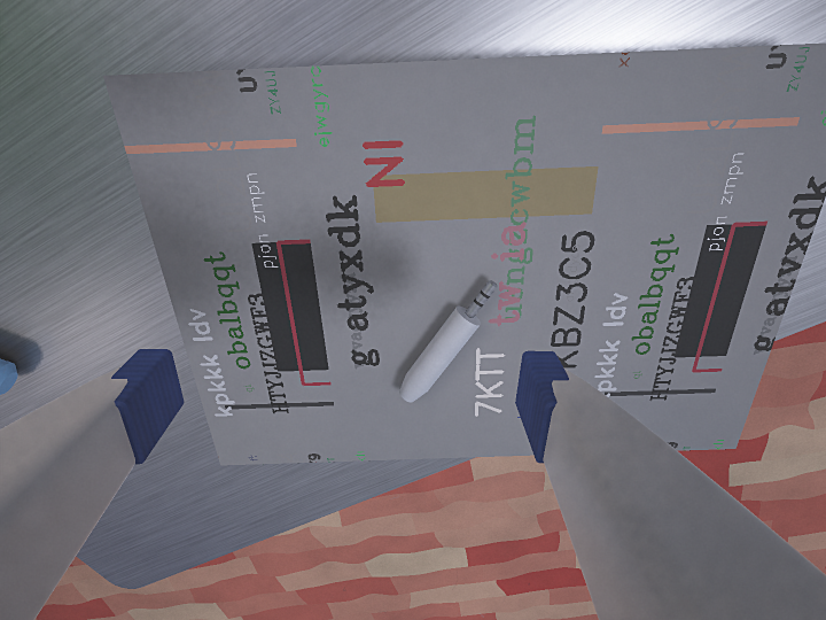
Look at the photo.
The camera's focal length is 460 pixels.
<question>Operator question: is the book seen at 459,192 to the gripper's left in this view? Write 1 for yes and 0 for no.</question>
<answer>0</answer>
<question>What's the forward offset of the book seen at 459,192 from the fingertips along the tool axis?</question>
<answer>Roughly 6 centimeters.</answer>
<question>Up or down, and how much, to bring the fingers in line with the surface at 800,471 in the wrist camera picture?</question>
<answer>Down by 12 centimeters.</answer>
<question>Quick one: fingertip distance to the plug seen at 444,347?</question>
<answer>Roughly 6 centimeters.</answer>
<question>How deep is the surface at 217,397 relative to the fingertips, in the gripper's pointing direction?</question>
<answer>Roughly 6 centimeters.</answer>
